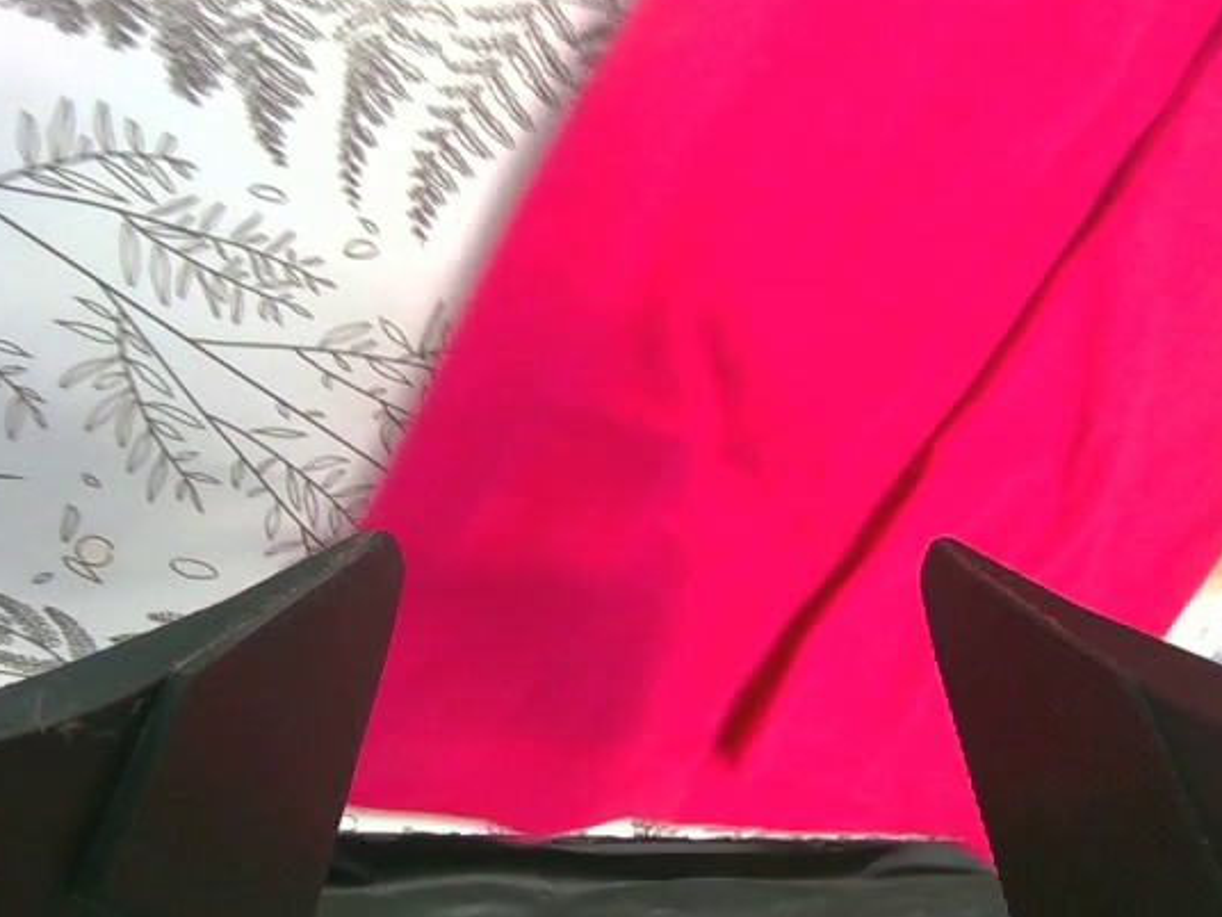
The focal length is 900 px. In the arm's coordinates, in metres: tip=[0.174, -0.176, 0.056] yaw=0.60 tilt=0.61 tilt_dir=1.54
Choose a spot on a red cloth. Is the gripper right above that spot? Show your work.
Red cloth: pixel (976, 220)
Spot straight below the gripper: (584, 472)
Error right in the image: about 0.087 m
Error up in the image: about 0.047 m
Image right, in the arm's axes = (cos(yaw), sin(yaw)) = (cos(0.60), sin(0.60)) = (0.825, 0.565)
Image up, in the arm's axes = (-sin(yaw), cos(yaw)) = (-0.565, 0.825)
Move = error right * image right + error up * image up = 0.087 * (0.825, 0.565) + 0.047 * (-0.565, 0.825) = (0.045, 0.088) m
Target = tip + move = (0.174, -0.176) + (0.045, 0.088) = (0.219, -0.088) m
Distance to move = sqrt(0.045^2 + 0.088^2) = 0.099 m
Lined up (within 0.02 m)? 0.099 >= 0.02, so no
